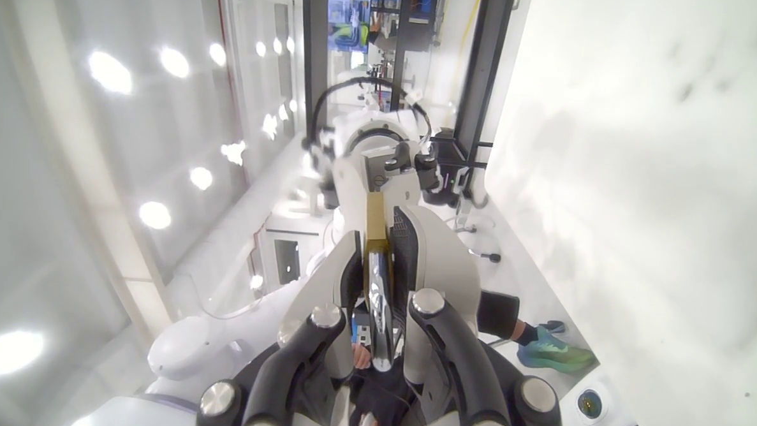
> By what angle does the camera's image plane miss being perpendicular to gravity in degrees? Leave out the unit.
90
